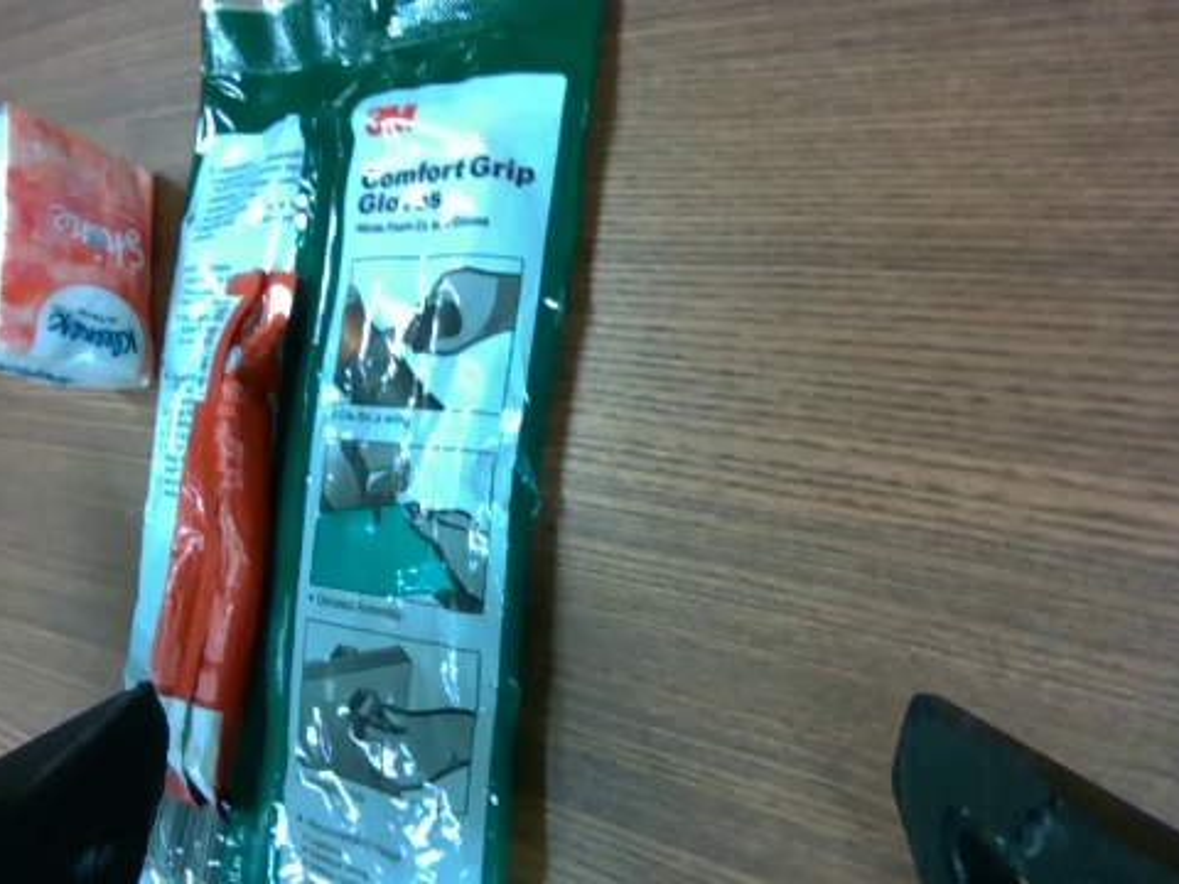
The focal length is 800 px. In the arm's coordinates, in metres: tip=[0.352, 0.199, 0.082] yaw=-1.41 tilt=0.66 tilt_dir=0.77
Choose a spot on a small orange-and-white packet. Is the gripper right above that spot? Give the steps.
Small orange-and-white packet: pixel (50, 200)
Where the gripper would land: (701, 634)
Offset right in the image ~ -0.179 m
Offset up in the image ~ 0.117 m
Image right, in the arm's axes = (cos(yaw), sin(yaw)) = (cos(-1.41), sin(-1.41)) = (0.160, -0.987)
Image up, in the arm's axes = (-sin(yaw), cos(yaw)) = (0.987, 0.160)
Move = offset right * image right + offset up * image up = -0.179 * (0.160, -0.987) + 0.117 * (0.987, 0.160) = (0.087, 0.195) m
New position = tip + move = (0.352, 0.199) + (0.087, 0.195) = (0.439, 0.394) m
Distance to move = sqrt(0.087**2 + 0.195**2) = 0.214 m
Lined up (within 0.02 m)? 0.214 >= 0.02, so no
